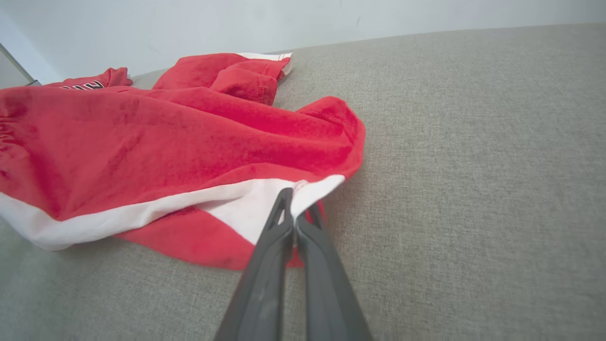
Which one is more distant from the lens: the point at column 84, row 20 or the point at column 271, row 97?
The point at column 84, row 20.

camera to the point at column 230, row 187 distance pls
About 146 millimeters.

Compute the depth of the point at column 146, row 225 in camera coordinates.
About 149 millimeters.

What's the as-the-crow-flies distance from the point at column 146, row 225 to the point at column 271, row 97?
About 140 millimeters.

